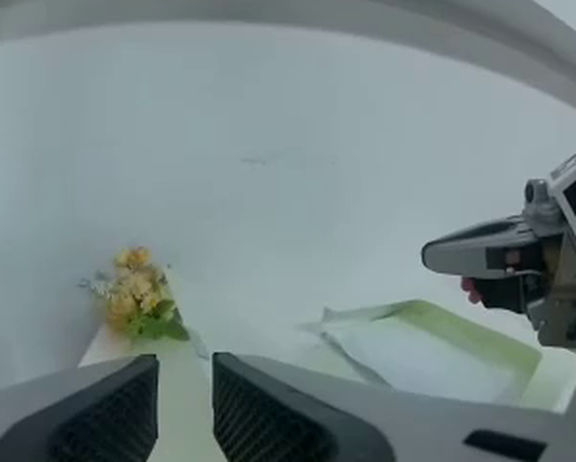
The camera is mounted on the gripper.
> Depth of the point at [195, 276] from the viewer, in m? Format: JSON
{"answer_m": 0.587}
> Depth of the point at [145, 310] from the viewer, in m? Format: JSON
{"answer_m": 0.410}
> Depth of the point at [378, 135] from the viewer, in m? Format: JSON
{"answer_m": 0.652}
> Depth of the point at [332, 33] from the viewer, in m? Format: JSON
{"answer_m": 0.574}
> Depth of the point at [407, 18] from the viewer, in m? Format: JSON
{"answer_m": 0.624}
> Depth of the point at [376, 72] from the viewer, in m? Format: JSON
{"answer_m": 0.622}
